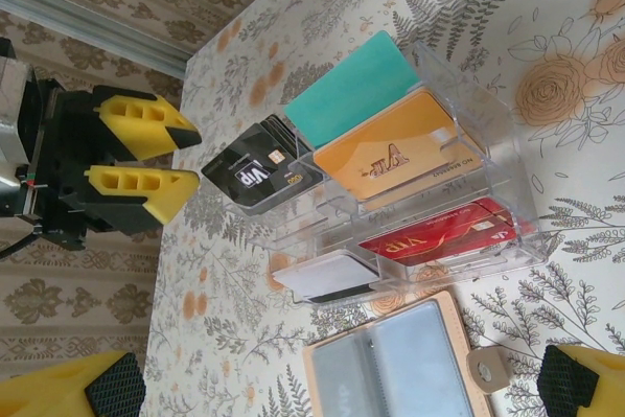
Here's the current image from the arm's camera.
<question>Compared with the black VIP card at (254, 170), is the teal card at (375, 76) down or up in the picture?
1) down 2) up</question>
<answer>2</answer>
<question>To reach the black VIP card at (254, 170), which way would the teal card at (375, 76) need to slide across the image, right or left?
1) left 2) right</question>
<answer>1</answer>
